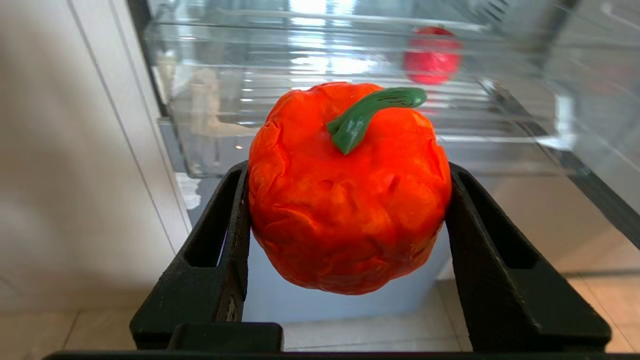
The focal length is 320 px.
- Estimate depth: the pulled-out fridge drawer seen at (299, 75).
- Around 50.2 centimetres.
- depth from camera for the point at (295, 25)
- Around 50.2 centimetres.
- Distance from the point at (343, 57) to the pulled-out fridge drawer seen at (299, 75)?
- Around 7.6 centimetres.
